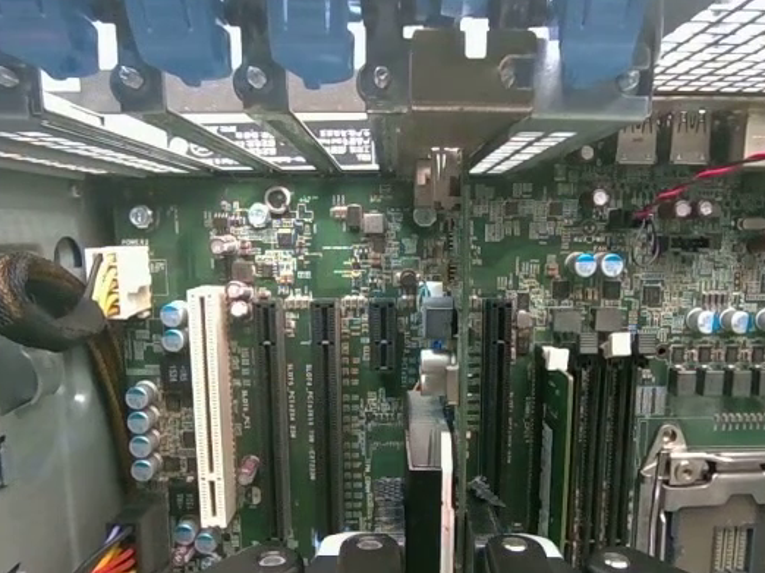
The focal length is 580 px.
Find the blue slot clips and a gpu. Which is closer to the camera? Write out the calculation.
Blue slot clips: pixel (311, 27), depth ≈ 8.0 cm
Gpu: pixel (427, 547), depth ≈ 13.5 cm
Depths: 8.0 < 13.5
Closer: blue slot clips
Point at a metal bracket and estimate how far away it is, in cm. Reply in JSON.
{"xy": [441, 100], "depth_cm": 9.5}
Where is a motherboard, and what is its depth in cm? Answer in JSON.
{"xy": [377, 268], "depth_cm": 20.7}
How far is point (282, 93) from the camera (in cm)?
9.4
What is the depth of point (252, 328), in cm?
20.7
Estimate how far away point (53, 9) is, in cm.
8.0
